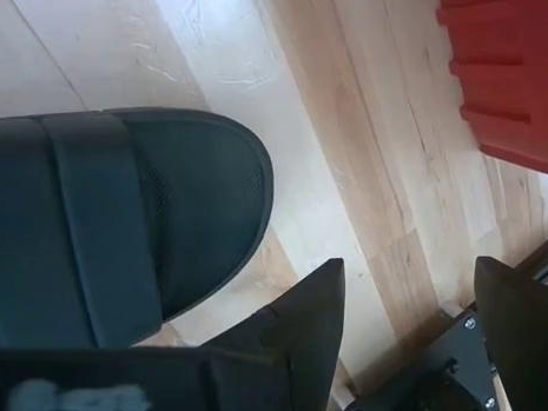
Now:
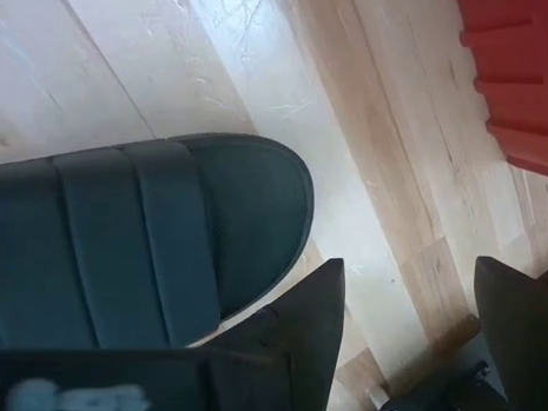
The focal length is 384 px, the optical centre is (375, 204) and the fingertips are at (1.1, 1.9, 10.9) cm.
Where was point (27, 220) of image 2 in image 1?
out of view
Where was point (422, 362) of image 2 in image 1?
[389, 359]
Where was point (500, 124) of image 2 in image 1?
[474, 109]
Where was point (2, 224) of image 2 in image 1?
out of view
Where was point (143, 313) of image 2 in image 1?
[62, 312]
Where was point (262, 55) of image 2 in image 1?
[216, 22]
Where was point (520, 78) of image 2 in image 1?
[498, 59]
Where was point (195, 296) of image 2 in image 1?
[129, 291]
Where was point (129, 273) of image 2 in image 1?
[42, 265]
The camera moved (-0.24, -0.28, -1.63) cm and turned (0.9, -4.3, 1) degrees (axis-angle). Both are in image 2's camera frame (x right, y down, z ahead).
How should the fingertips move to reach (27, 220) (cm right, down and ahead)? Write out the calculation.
In image 1: out of view, so can't triangulate
Depth by eye ≈ 12.1 cm
Right of the camera = (x − centre x) × depth / focal length = (27 − 375) × 12.1 / 384 = -11.0 cm
Down from the camera = (y − centre y) × depth / focal length = (220 − 204) × 12.1 / 384 = 0.5 cm
Offset = (right, down, depth) − fingertips = (-11.0, 0.5, 12.1) − (1.1, 1.9, 10.9) = (-12.1, -1.4, 1.2) cm
Between the fingers? no
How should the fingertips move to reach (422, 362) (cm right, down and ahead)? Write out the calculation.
In image 1: (389, 359)
Lens distortion: small
Without the rotation = (389, 359) rotated by (-0.9, 4.3, -1) degrees = (421, 366)
Shift in y = 366 − 362 = 4 px, too small to triangulate
Depth by eye ≈ 30.8 cm
Right of the camera = (x − centre x) × depth / focal length = (422 − 375) × 30.8 / 384 = 3.8 cm
Down from the camera = (y − centre y) × depth / focal length = (362 − 204) × 30.8 / 384 = 12.7 cm
Offset = (right, down, depth) − fingertips = (3.8, 12.7, 30.8) − (1.1, 1.9, 10.9) = (2.7, 10.8, 19.9) cm
Between the fingers? no
